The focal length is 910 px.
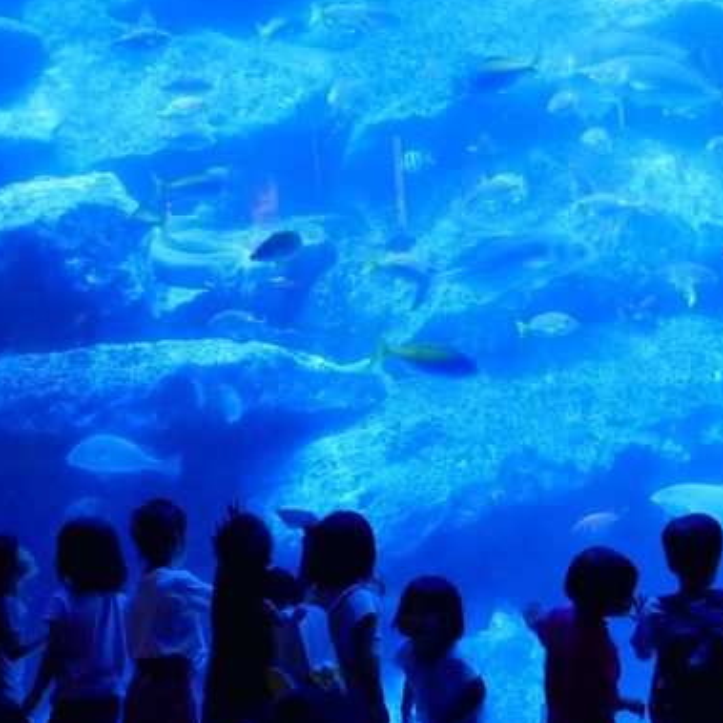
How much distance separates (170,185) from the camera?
10.7 meters

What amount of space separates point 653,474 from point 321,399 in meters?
4.28

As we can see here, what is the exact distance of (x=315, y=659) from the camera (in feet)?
9.17

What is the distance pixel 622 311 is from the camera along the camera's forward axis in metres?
12.3

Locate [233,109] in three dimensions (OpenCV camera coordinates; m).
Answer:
(-1.97, -3.92, 14.20)

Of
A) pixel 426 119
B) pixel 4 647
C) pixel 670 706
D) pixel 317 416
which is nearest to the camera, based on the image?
pixel 670 706

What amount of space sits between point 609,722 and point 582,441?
325 inches

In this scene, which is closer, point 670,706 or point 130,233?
point 670,706

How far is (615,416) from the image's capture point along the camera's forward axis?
11036mm

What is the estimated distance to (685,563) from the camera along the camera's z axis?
8.71ft

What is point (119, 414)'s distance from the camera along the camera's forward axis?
917 centimetres

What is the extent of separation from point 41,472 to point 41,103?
8602 millimetres

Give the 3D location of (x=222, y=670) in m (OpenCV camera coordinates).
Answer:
(-0.40, 0.90, 2.78)

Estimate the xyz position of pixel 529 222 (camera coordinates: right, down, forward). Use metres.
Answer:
(2.37, -1.97, 12.67)

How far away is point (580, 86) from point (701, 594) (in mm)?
11170

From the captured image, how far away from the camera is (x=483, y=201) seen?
1280 cm

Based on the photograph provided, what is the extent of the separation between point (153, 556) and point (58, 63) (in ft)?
50.9

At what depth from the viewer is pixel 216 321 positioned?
11.0 meters

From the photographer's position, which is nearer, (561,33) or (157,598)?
(157,598)

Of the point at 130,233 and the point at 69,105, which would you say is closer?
the point at 130,233

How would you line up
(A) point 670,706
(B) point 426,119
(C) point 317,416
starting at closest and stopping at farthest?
1. (A) point 670,706
2. (C) point 317,416
3. (B) point 426,119

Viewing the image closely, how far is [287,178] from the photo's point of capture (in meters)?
14.9

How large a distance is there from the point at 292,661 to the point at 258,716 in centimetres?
18
